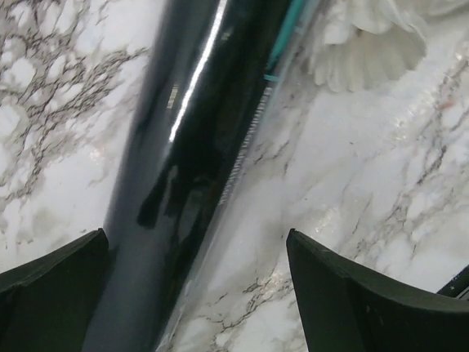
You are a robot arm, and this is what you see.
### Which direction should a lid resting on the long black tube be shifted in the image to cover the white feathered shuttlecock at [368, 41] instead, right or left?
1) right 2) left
1)

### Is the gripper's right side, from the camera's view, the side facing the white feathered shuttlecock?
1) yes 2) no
1)

